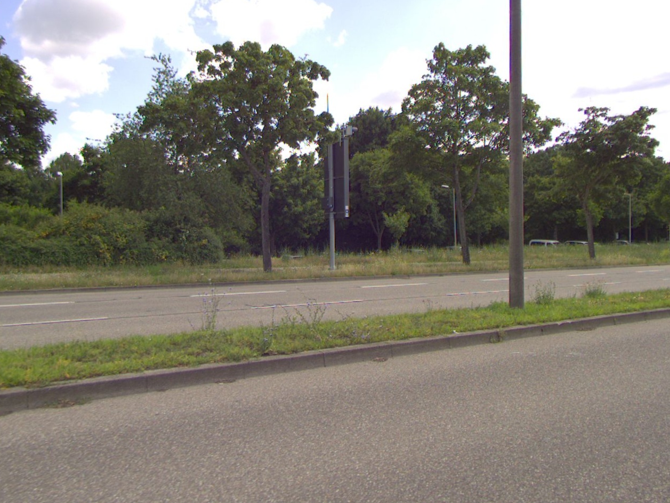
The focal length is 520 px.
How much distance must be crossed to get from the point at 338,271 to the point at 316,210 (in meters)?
27.2

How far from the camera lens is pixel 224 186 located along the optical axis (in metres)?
27.9

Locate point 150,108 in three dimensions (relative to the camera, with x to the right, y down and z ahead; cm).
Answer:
(-716, -534, 1942)

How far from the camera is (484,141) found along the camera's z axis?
92.5 ft

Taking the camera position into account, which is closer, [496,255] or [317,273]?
[317,273]

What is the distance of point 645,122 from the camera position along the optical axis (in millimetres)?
32503

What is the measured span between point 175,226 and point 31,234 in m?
6.64

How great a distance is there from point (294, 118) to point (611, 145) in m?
22.4

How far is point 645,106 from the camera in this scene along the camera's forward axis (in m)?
33.3

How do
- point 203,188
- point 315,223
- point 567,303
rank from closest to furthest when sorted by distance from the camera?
point 567,303 → point 203,188 → point 315,223

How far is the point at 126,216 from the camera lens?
23.7m

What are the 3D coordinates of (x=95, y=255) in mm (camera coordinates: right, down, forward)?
(-10642, 198, 22195)

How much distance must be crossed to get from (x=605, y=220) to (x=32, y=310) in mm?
82079

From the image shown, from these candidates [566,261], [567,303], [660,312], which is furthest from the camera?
[566,261]

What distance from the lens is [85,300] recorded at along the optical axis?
11.7 m

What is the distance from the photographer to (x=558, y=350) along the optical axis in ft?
23.4

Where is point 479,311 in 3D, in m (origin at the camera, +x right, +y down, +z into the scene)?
(2.19, 0.88, 8.48)

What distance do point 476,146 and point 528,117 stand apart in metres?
2.72

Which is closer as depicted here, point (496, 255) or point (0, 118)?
point (0, 118)

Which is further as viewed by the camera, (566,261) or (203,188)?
(566,261)

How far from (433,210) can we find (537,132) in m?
27.8

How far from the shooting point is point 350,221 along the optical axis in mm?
55305

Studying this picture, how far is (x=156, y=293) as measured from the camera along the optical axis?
13438 mm
